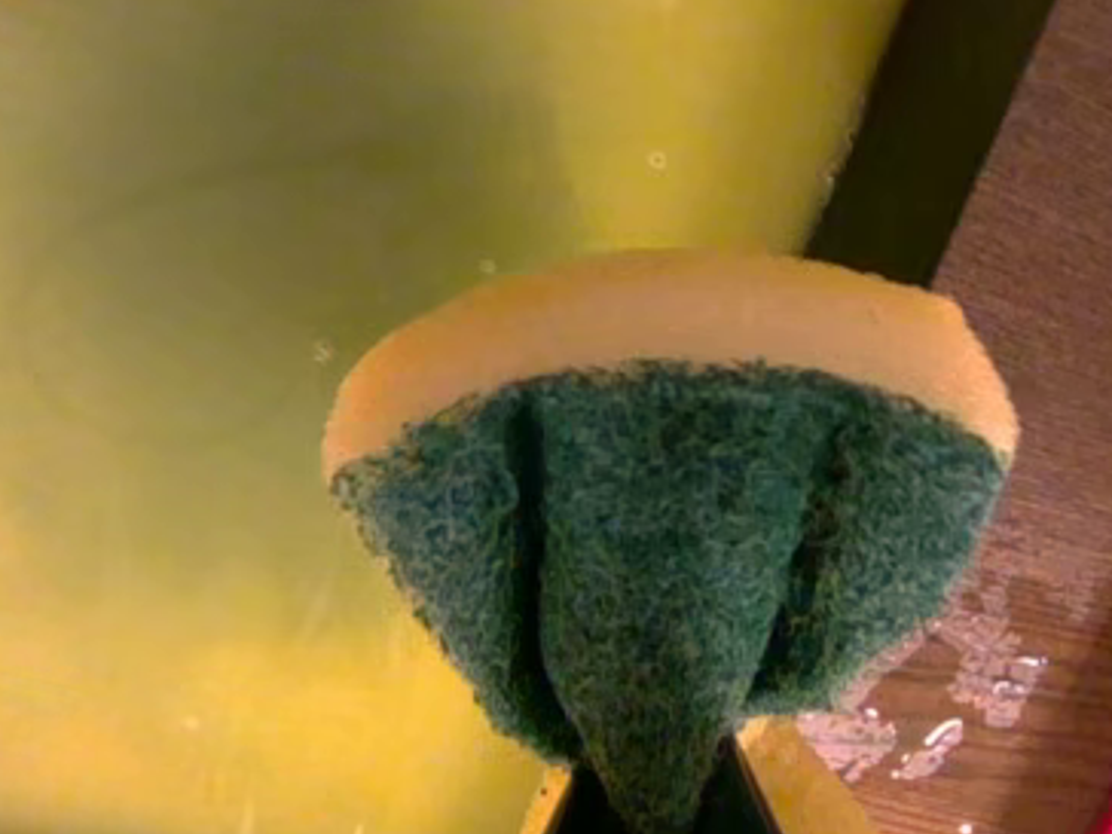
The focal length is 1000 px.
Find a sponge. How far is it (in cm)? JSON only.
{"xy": [664, 450], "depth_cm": 6.8}
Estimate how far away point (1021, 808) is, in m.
0.22
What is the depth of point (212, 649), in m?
0.17
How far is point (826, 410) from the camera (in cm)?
6.9
